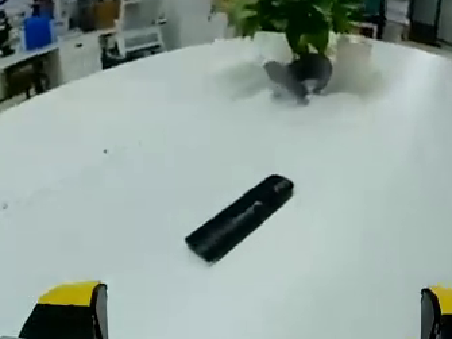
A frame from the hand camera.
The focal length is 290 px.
1. Point to the potted green plant, then give the depth in inches.
x=297, y=16, 24.2 inches
2. Locate a black remote control and estimate the distance from the camera (inches).
x=239, y=216, 12.0 inches
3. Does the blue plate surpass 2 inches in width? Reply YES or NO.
I don't see any blue plate in this image.
